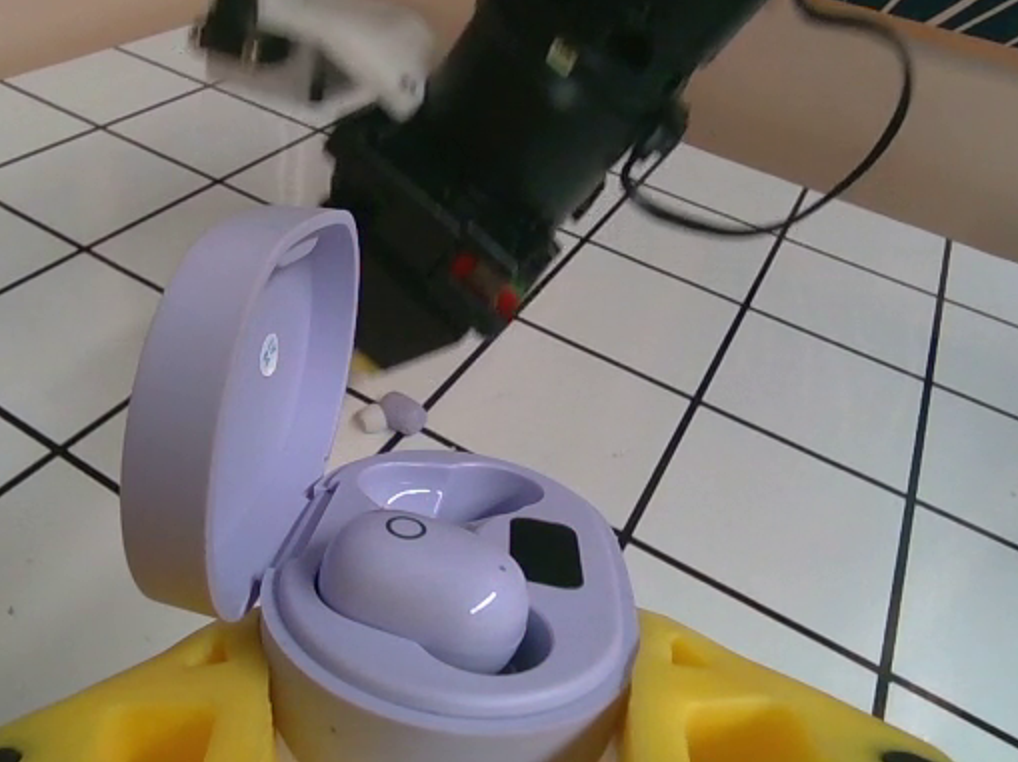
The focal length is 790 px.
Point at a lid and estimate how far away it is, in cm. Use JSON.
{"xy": [213, 409], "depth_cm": 6.2}
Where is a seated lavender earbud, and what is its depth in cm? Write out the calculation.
Position in the image: (421, 579)
Opposite edges: (335, 540), (524, 626)
Span in pixels = √((524 - 335)² + (626 - 540)²) = 208 px
Physical span ≈ 2.0 cm
Depth = focal length × physical span / span in pixels = 790 × 2.0 / 208 = 7.6 cm
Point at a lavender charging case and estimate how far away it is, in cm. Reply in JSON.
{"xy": [431, 745], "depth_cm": 6.6}
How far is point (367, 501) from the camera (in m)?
0.102
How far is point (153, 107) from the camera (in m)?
0.537
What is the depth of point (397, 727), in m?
0.066
